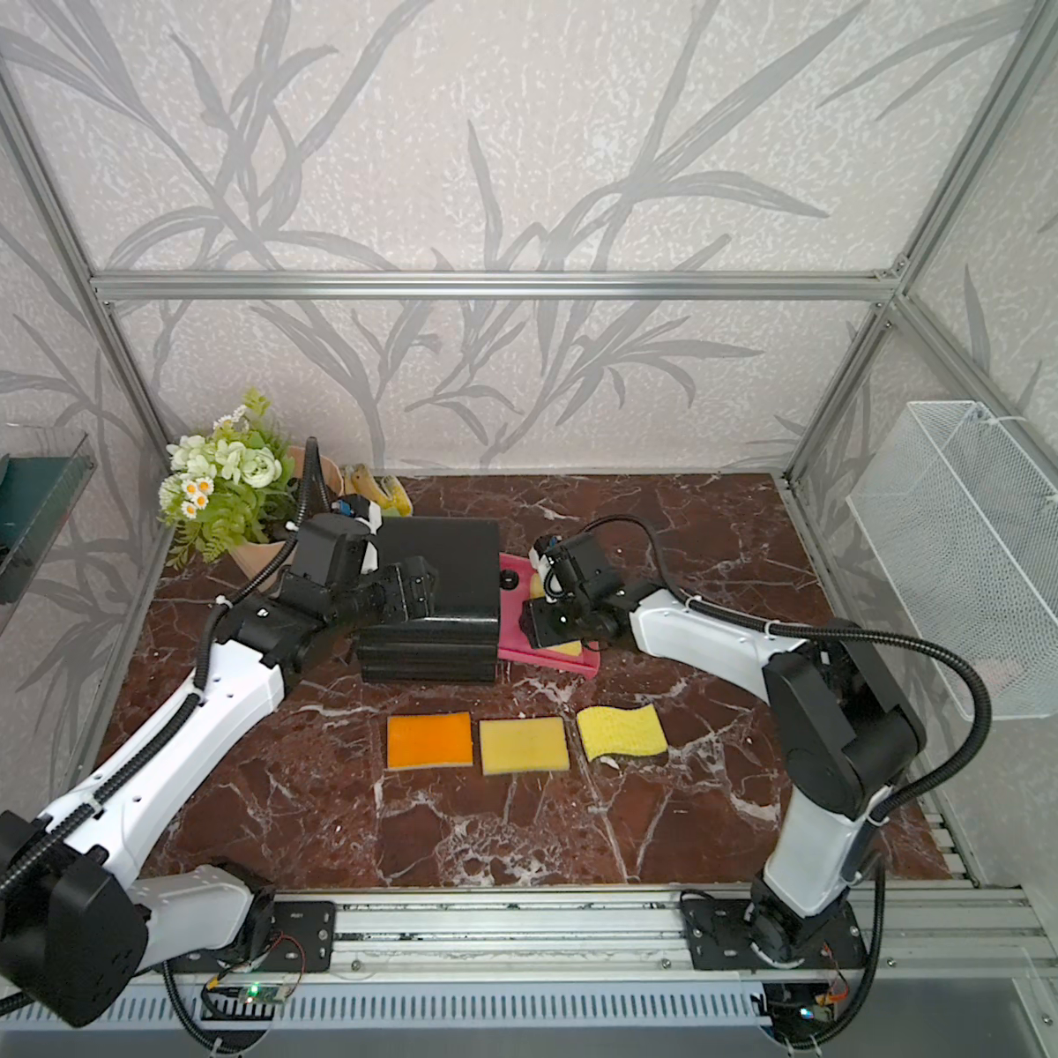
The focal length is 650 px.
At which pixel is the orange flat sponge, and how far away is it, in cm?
(415, 741), 89.4 cm
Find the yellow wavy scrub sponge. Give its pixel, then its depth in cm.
(604, 729), 89.5 cm
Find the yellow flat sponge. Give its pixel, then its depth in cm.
(526, 744), 88.4 cm
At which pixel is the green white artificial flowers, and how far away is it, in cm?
(223, 488), 81.1 cm
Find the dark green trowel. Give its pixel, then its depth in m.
(27, 493), 0.781 m
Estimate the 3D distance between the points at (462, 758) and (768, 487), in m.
0.78
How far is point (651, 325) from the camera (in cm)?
104.5
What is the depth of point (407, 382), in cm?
112.3
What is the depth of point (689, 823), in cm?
83.6
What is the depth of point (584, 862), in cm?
80.8
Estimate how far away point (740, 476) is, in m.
1.24
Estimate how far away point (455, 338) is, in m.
1.06
